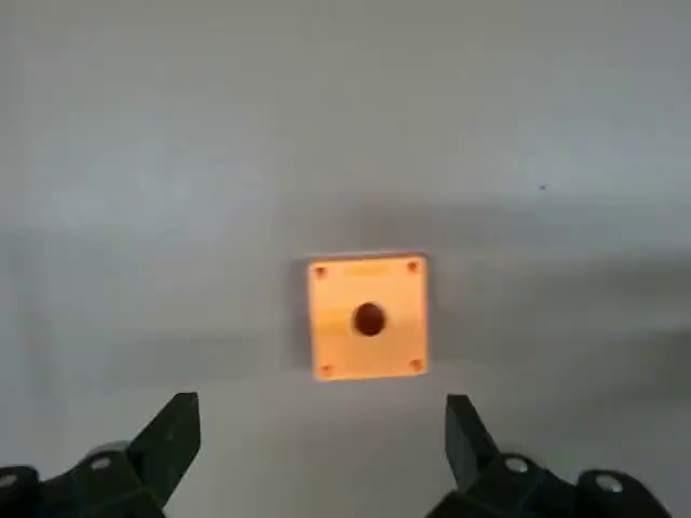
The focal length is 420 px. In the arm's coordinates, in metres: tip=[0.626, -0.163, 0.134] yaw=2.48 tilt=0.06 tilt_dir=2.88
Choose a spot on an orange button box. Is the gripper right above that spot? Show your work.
Orange button box: pixel (367, 318)
Where the gripper would land: (328, 328)
Gap right in the image ~ 0.025 m
Gap up in the image ~ 0.005 m
Image right, in the arm's axes = (cos(yaw), sin(yaw)) = (cos(2.48), sin(2.48)) = (-0.789, 0.614)
Image up, in the arm's axes = (-sin(yaw), cos(yaw)) = (-0.614, -0.789)
Move = gap right * image right + gap up * image up = 0.025 * (-0.789, 0.614) + 0.005 * (-0.614, -0.789) = (-0.023, 0.011) m
New position = tip + move = (0.626, -0.163) + (-0.023, 0.011) = (0.603, -0.152) m
Distance to move = sqrt((-0.023)**2 + 0.011**2) = 0.025 m
Lined up (within 0.02 m)? 0.025 >= 0.02, so no
